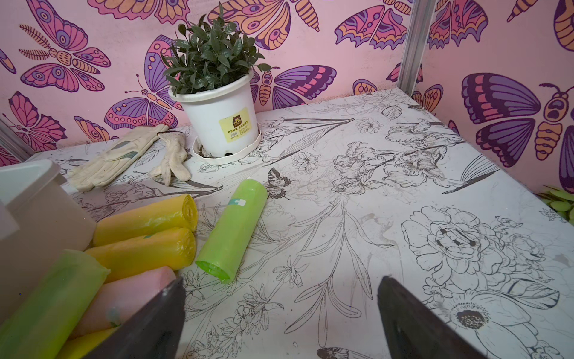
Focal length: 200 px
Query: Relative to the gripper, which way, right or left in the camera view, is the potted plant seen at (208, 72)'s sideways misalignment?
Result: left
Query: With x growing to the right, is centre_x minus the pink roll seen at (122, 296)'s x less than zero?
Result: no
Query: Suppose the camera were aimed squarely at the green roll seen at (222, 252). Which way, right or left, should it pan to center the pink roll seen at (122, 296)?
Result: left
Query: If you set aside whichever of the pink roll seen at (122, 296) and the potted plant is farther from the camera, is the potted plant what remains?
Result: no
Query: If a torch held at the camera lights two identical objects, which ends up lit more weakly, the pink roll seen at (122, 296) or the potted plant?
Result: the potted plant
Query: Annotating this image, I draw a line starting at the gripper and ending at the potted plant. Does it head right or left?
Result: left
